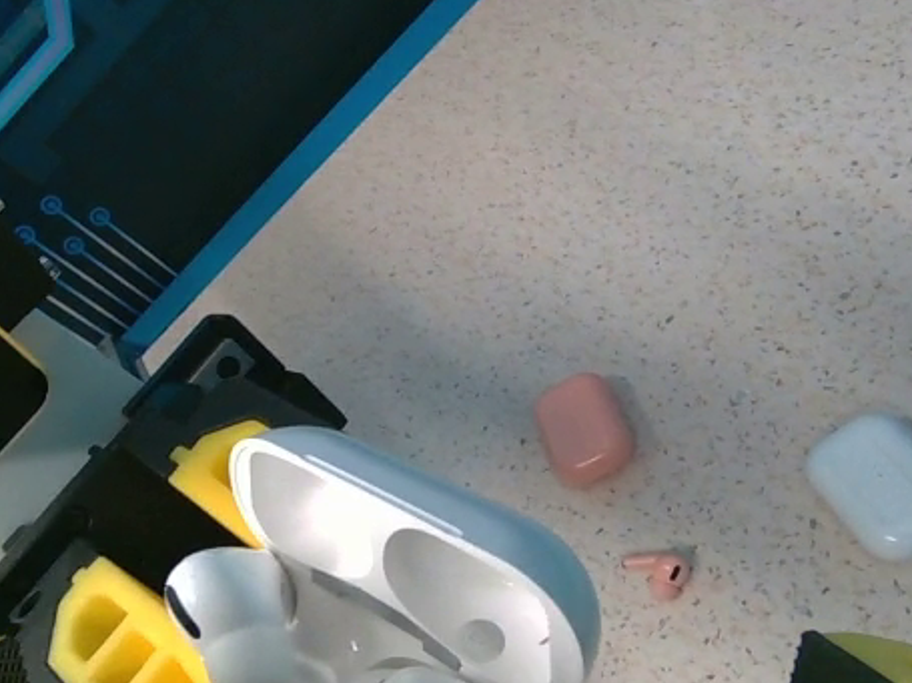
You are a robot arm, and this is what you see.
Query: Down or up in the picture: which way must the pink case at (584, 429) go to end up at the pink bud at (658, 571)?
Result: down
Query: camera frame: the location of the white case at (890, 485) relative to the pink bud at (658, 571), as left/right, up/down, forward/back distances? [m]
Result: right 0.080; up 0.044; back 0.042
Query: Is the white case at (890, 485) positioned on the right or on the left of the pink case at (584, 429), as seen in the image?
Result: right
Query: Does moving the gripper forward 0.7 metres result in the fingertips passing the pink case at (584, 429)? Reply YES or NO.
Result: YES
